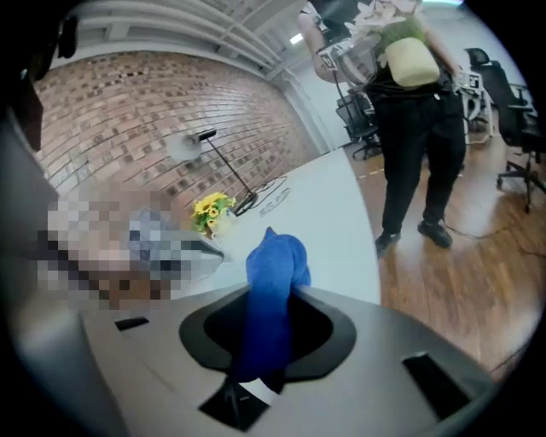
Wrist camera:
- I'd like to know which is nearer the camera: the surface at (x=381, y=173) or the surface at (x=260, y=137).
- The surface at (x=260, y=137).
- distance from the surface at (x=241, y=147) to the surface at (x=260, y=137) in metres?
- Approx. 0.359 m.
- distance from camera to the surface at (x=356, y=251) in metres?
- Approx. 0.143 m.
